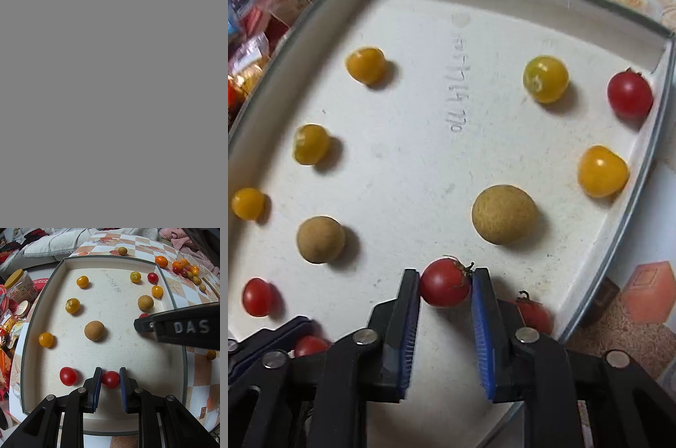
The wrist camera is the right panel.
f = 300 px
The large longan seen at column 504, row 214 is roughly 1.0 in across.
The distance between the lens and the large longan seen at column 504, row 214 is 4.4 in.
